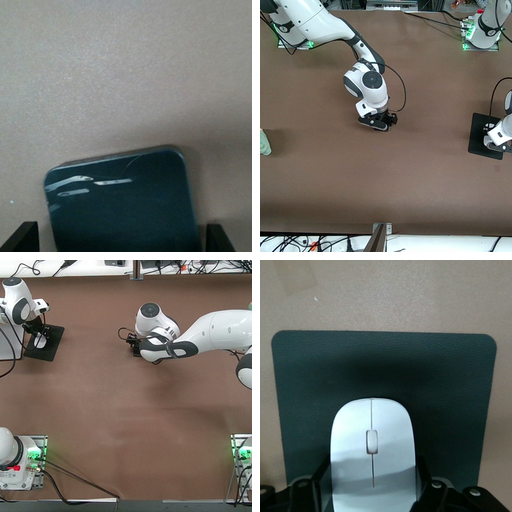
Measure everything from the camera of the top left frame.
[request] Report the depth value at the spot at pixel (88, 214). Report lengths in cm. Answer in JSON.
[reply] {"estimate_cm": 14}
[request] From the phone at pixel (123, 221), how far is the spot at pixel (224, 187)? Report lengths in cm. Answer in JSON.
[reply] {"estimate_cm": 5}
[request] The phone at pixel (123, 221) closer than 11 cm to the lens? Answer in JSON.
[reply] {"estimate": false}
